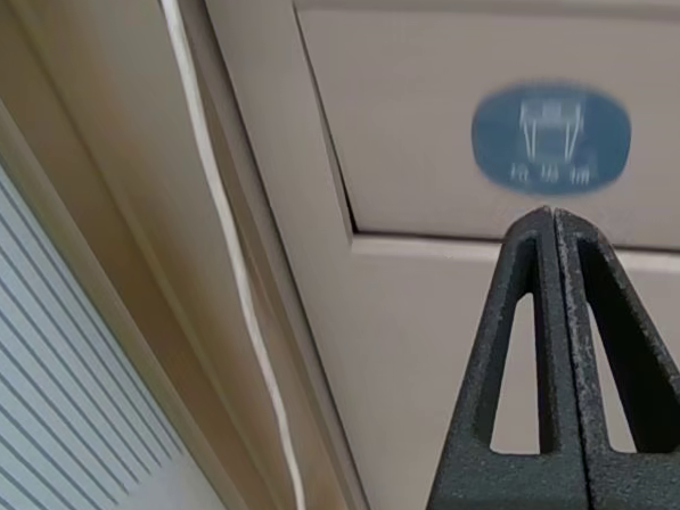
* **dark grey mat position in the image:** Not in the image
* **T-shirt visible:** No
